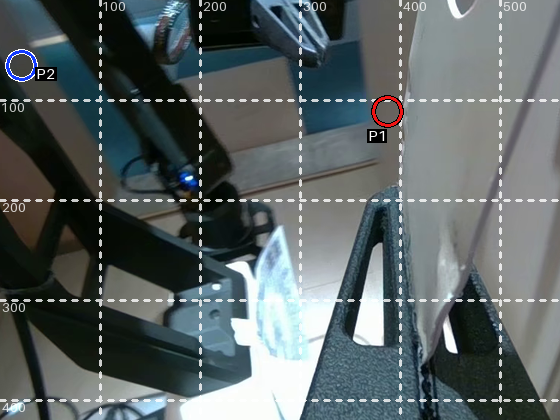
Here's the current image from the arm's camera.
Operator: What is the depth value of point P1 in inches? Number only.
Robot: 44.7
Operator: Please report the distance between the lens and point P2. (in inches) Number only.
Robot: 53.9
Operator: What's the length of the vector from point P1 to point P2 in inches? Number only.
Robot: 37.7
